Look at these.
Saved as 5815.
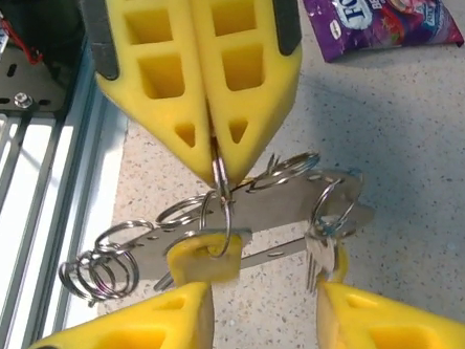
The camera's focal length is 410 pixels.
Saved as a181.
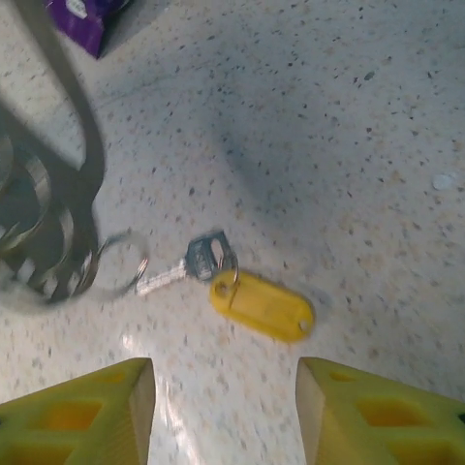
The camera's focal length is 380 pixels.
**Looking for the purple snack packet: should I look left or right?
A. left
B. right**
A

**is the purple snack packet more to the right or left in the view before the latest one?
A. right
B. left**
A

